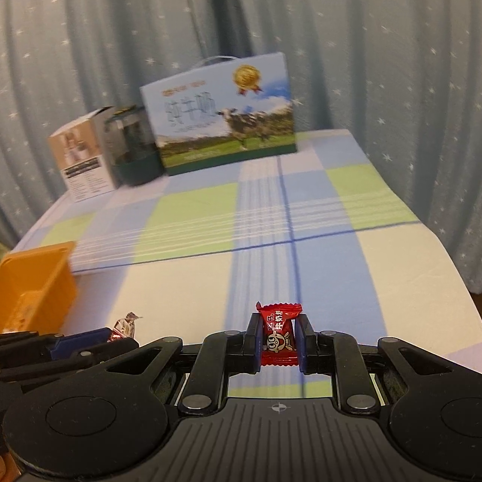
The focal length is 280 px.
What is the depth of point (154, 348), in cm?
8.2
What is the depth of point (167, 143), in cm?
49.7
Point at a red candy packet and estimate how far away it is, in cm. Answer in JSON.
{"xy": [278, 342], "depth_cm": 13.4}
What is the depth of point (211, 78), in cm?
42.5
